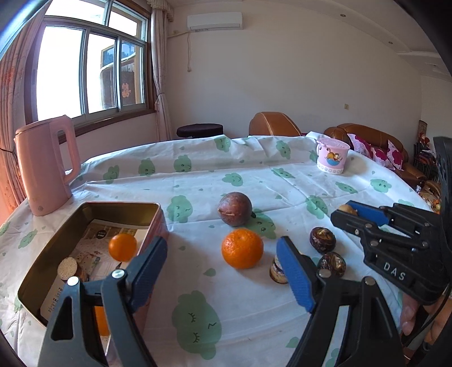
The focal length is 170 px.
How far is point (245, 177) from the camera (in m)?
0.386
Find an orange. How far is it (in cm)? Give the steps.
Position in the image: (242, 247)
Opposite edges: (227, 263), (257, 234)
Span in the image = sqrt((257 - 227)^2 + (263 - 234)^2) = 42 px
True span ≈ 4.4 cm
Distance = focal length * true span / span in the image = 170 * 4.4 / 42 = 17.8 cm
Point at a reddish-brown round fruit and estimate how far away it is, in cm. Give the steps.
Position in the image: (234, 207)
Opposite edges: (223, 221), (247, 196)
Span in the image = sqrt((247 - 223)^2 + (221 - 196)^2) = 35 px
True span ≈ 4.6 cm
Distance = focal length * true span / span in the image = 170 * 4.6 / 35 = 22.3 cm
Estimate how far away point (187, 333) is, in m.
0.112
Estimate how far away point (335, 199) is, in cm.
29.6
